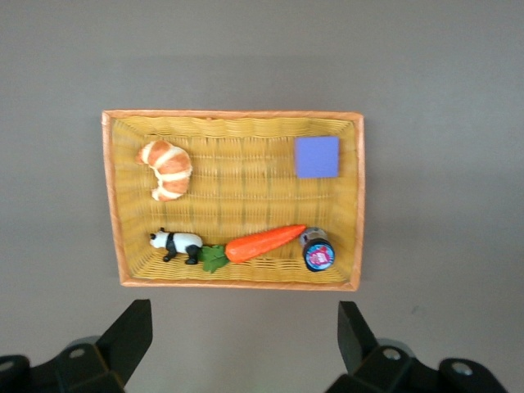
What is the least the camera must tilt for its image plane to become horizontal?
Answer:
10 deg
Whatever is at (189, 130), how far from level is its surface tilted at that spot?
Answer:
62 deg
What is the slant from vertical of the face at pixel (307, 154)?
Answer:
89 deg
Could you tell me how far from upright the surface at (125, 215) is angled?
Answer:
20 deg
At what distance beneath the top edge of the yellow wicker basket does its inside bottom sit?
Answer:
6.4 cm
